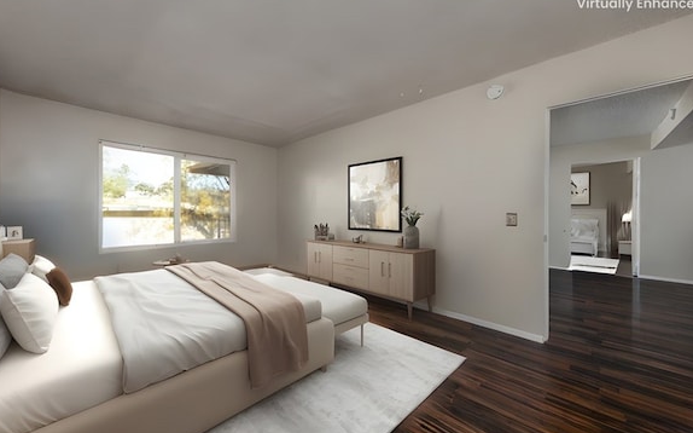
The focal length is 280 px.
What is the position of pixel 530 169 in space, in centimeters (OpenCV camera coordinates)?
(178, -45, 288)

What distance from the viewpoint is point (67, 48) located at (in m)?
2.32

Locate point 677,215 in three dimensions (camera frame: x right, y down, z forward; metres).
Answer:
(5.55, 0.00, 5.10)

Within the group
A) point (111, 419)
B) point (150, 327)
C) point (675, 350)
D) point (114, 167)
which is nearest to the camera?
point (111, 419)

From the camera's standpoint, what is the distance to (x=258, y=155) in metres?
5.59

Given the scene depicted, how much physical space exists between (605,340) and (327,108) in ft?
12.9

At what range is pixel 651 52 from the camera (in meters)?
2.34

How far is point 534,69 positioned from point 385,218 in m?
2.24

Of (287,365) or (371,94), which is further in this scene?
(371,94)

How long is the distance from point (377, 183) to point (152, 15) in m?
2.98

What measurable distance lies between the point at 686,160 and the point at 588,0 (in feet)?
16.4

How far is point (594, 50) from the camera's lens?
2559 millimetres

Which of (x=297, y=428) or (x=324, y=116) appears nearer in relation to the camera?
(x=297, y=428)

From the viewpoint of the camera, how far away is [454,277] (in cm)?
340

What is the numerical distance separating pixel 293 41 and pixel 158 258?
3.85 meters

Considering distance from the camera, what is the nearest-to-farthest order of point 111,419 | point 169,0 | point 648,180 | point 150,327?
point 111,419
point 150,327
point 169,0
point 648,180

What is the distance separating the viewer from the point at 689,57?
2214mm

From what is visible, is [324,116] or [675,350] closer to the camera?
[675,350]

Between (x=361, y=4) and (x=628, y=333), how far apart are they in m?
3.91

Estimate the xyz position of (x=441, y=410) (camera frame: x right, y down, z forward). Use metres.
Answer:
(0.59, 1.23, 1.79)

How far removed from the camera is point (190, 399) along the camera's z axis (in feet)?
4.65

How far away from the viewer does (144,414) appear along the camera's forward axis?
126 cm

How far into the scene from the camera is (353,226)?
4483 millimetres
